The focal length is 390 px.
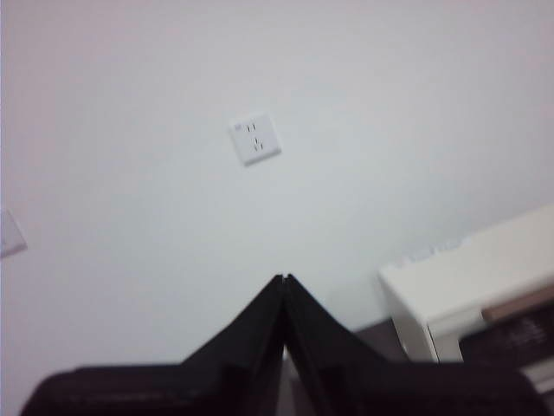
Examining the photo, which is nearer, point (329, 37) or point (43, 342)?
point (329, 37)

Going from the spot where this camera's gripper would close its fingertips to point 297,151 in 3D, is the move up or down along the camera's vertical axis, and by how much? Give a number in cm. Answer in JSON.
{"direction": "up", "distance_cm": 15.6}

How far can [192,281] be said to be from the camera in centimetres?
90.3

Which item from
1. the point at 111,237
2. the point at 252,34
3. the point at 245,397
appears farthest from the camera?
the point at 111,237

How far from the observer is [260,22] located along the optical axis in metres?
0.809

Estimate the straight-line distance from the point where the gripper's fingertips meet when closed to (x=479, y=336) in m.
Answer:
0.526

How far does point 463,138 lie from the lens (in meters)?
0.887

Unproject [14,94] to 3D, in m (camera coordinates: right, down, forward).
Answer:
(-0.550, -0.232, 0.804)

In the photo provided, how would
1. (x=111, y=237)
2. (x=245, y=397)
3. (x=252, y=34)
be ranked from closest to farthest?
(x=245, y=397), (x=252, y=34), (x=111, y=237)

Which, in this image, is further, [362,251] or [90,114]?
[362,251]

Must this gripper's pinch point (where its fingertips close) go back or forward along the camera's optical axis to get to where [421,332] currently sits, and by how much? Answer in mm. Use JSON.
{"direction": "forward", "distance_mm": 437}

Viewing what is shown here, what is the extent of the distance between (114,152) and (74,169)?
0.093 metres

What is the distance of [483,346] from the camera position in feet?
1.812

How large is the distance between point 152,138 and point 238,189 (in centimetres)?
21.0

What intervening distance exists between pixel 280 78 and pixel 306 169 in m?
0.201

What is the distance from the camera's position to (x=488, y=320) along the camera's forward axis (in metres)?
0.527

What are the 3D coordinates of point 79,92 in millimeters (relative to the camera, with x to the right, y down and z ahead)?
(-420, -239, 811)

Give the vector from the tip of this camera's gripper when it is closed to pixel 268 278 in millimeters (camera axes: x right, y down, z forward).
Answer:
(-36, 133, 789)

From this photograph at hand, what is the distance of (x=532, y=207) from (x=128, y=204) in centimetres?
93.0

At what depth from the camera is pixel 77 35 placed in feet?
2.597

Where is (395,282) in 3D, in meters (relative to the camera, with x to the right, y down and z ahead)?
(0.189, 0.125, 0.669)

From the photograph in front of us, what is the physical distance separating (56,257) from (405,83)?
0.850 meters

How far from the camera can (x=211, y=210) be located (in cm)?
87.5

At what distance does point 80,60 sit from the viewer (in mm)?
800

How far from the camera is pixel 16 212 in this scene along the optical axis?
2.767 feet

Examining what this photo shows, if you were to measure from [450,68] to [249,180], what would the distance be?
499 millimetres

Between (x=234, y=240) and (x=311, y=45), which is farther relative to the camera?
(x=234, y=240)
